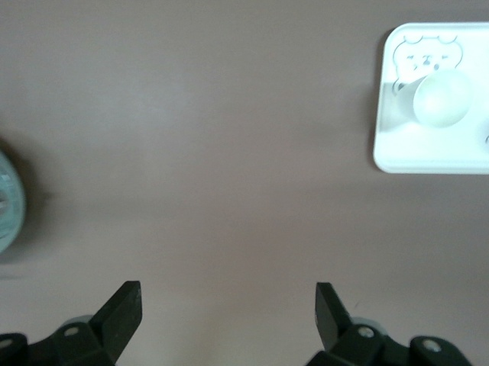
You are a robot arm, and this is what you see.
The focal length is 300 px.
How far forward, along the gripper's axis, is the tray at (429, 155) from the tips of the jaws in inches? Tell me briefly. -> Estimated 12.6 inches.
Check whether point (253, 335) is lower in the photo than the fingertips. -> Yes.
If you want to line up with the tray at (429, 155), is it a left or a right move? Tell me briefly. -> Right for the tray at (429, 155).
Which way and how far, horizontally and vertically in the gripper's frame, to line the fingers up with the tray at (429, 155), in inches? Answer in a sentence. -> It's 12.0 inches right and 3.3 inches up.
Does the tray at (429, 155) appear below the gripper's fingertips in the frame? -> No.
